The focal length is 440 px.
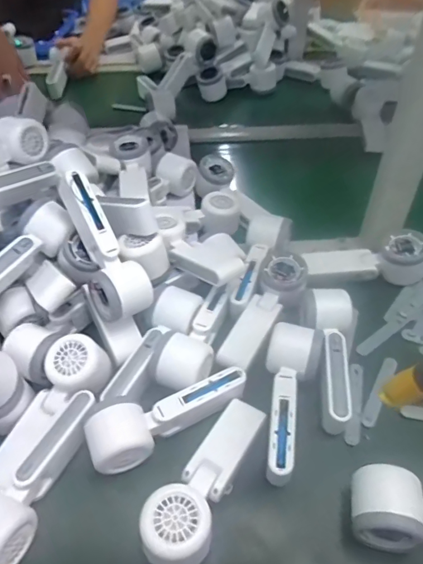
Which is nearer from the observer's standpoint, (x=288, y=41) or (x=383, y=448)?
(x=383, y=448)

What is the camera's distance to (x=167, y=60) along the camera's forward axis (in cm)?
104.4

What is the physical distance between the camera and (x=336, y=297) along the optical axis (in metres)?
0.513

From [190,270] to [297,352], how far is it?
15.6 cm

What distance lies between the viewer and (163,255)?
0.527 meters

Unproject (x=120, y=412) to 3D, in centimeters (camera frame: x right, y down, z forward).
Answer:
(-8.6, 12.4, 41.4)

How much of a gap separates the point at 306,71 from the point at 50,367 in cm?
90.1

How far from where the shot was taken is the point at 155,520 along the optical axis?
348mm

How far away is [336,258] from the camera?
583 millimetres

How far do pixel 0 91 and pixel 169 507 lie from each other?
30.89 inches

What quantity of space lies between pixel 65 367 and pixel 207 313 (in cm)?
16.4

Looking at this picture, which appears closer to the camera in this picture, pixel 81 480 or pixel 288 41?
pixel 81 480

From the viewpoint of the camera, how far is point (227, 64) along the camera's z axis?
0.955 metres

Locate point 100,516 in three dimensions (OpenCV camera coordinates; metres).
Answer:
(-0.104, 0.220, 0.407)

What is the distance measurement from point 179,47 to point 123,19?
0.321 m

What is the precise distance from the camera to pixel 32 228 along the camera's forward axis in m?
0.514

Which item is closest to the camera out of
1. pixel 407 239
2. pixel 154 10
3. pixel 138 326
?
pixel 138 326

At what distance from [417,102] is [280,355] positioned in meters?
0.309

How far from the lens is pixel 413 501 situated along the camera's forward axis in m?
0.362

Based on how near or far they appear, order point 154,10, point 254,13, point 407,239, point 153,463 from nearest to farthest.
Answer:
point 153,463
point 407,239
point 254,13
point 154,10

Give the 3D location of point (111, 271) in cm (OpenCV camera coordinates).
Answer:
(-11.2, -1.2, 49.0)

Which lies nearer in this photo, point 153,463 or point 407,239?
point 153,463

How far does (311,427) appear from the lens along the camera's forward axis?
1.464ft
